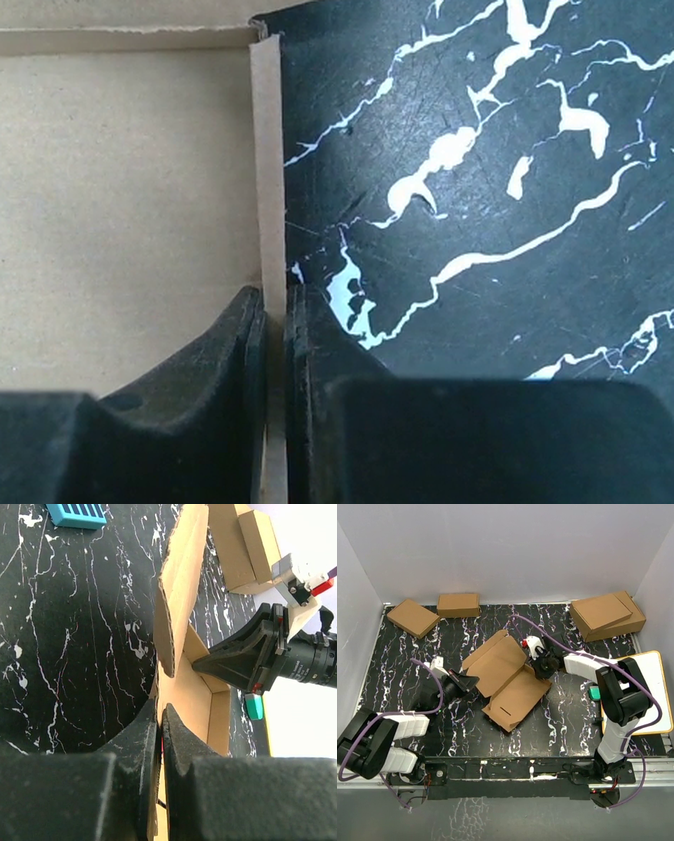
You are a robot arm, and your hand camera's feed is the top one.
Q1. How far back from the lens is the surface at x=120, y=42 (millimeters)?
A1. roughly 127 mm

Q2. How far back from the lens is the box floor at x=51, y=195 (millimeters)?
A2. roughly 139 mm

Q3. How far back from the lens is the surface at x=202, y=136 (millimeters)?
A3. roughly 137 mm

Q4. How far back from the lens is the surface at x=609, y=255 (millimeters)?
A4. roughly 155 mm

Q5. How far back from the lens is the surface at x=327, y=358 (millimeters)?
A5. roughly 90 mm

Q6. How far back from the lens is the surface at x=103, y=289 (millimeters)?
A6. roughly 146 mm

